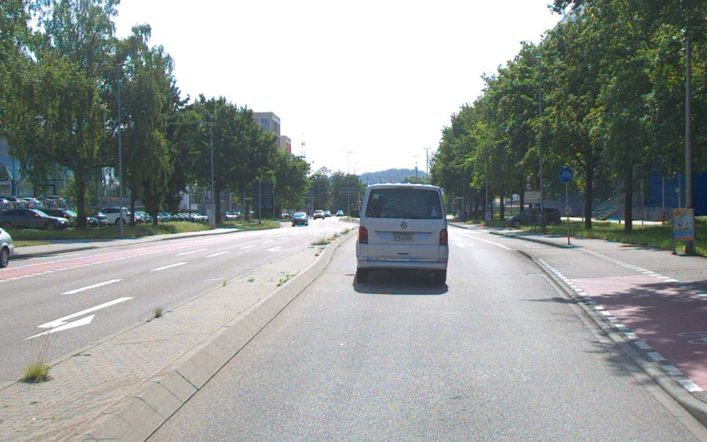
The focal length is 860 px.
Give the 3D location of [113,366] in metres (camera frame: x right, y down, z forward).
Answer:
(-2.00, 1.16, 7.34)

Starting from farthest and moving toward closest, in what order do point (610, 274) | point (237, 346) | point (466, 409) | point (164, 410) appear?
point (610, 274)
point (237, 346)
point (466, 409)
point (164, 410)

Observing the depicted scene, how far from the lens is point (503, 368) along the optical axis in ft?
27.8

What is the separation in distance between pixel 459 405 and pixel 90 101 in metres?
34.2

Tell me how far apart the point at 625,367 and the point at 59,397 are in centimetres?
545

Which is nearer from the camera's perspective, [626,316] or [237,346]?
[237,346]

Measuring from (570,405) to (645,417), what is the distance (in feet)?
1.95

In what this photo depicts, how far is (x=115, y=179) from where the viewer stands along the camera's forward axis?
57194 millimetres

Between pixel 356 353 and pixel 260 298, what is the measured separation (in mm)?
3893

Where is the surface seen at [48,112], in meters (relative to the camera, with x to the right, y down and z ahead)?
(-12.42, -4.20, 35.80)

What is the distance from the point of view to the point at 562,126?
47.5 meters

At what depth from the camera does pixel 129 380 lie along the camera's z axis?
685 cm

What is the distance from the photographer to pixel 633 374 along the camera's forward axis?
8.35 metres

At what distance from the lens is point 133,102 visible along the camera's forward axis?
185 feet

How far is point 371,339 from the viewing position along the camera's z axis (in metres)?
10.1

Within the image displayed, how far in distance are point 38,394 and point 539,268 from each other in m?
18.3

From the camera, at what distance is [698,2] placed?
56.6ft

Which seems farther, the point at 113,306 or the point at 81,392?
the point at 113,306

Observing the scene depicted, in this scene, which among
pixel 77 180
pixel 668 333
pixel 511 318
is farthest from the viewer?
pixel 77 180

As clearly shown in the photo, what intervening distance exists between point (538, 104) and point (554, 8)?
3510cm

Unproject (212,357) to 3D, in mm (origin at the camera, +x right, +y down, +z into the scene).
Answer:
(-1316, 1218, 8171)

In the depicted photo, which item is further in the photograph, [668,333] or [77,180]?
[77,180]

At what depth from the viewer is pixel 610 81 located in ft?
132
